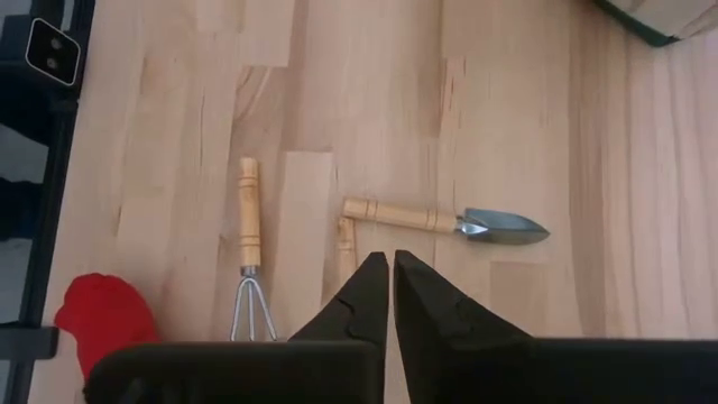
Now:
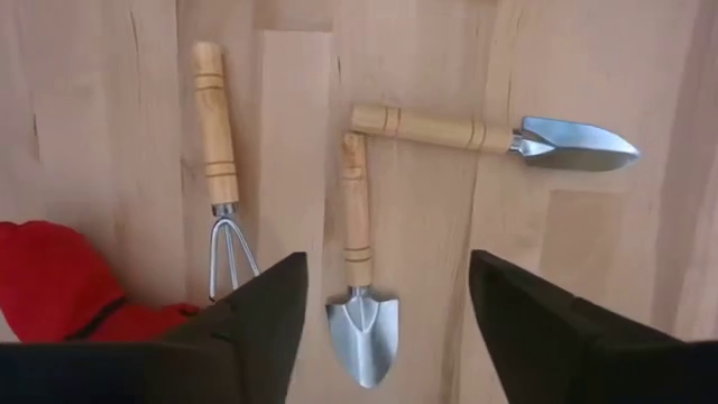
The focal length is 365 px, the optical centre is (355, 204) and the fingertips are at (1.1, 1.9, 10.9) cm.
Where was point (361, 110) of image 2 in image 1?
[351, 201]
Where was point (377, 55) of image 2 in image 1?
[362, 166]
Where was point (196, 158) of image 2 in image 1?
[232, 235]
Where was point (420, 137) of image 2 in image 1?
[391, 220]
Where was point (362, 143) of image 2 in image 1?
[352, 224]
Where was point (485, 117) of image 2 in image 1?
[438, 208]
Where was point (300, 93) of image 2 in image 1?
[309, 191]
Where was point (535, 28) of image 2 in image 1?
[467, 151]
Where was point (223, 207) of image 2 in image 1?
[249, 268]
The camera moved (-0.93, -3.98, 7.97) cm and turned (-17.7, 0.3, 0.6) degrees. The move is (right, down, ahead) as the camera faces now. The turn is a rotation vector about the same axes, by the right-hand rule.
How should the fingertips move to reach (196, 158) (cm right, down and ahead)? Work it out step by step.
Same point in image 1: (232, 235)
Lens distortion: small
With the camera's turn undone = (232, 235) rotated by (17.7, -0.3, -0.6) degrees = (227, 122)
Disparity in y = 122 - 158 = -36 px
Pixels from centre = 122 - 204 = -82 px
Depth = (focal length * move down - pixels from centre * move ahead) / disparity = (365 * (-3.98) - (-82) * 7.97) / (-36) = (-1452.7 - (-653.54)) / (-36) = -799.16 / (-36) = 22.2 cm
Right of the camera = (x - centre x) * depth / focal length = (196 - 355) * 22.2 / 365 = -9.7 cm
Down from the camera = (y - centre y) * depth / focal length = (158 - 204) * 22.2 / 365 = -2.8 cm
Offset = (right, down, depth) - fingertips = (-9.7, -2.8, 22.2) - (1.1, 1.9, 10.9) = (-10.8, -4.7, 11.3) cm
Between the fingers? no
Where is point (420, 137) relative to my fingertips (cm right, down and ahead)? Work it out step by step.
Same point in image 1: (391, 220)
Lens distortion: small
With the camera's turn undone = (391, 220) rotated by (17.7, -0.3, -0.6) degrees = (390, 105)
Disparity in y = 105 - 137 = -32 px
Pixels from centre = 105 - 204 = -99 px
Depth = (focal length * move down - pixels from centre * move ahead) / disparity = (365 * (-3.98) - (-99) * 7.97) / (-32) = (-1452.7 - (-789.03)) / (-32) = -663.67 / (-32) = 20.7 cm
Right of the camera = (x - centre x) * depth / focal length = (420 - 355) * 20.7 / 365 = 3.7 cm
Down from the camera = (y - centre y) * depth / focal length = (137 - 204) * 20.7 / 365 = -3.8 cm
Offset = (right, down, depth) - fingertips = (3.7, -3.8, 20.7) - (1.1, 1.9, 10.9) = (2.6, -5.7, 9.8) cm
Between the fingers? no
